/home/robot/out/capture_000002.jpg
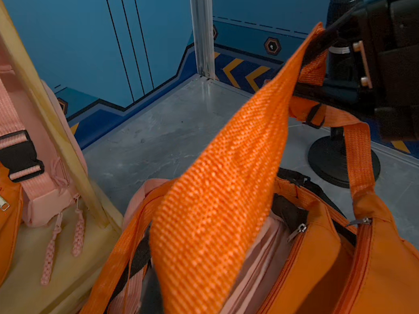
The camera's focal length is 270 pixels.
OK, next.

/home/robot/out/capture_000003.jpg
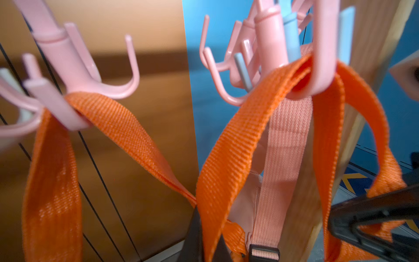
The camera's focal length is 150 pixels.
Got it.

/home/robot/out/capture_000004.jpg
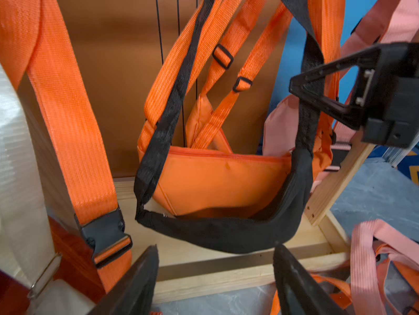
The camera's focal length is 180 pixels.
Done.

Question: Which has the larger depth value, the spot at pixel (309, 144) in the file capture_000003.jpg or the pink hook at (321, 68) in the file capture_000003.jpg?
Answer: the spot at pixel (309, 144) in the file capture_000003.jpg

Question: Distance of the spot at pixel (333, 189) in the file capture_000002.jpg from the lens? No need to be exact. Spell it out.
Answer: five hundred nineteen millimetres

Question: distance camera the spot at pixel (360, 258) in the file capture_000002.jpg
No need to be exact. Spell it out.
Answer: two hundred eighty-six millimetres

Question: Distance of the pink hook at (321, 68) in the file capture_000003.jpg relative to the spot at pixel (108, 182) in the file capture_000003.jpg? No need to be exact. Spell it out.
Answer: three hundred fifty-eight millimetres

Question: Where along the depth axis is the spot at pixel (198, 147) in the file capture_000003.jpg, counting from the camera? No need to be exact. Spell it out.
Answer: three hundred fifty-eight millimetres

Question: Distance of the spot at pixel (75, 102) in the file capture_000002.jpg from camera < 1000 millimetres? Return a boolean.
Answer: true

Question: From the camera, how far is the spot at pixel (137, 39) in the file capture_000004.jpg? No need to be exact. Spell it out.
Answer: three hundred forty-eight millimetres

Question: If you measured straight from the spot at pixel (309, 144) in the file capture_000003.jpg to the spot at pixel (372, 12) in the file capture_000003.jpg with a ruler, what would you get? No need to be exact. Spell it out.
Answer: one hundred five millimetres

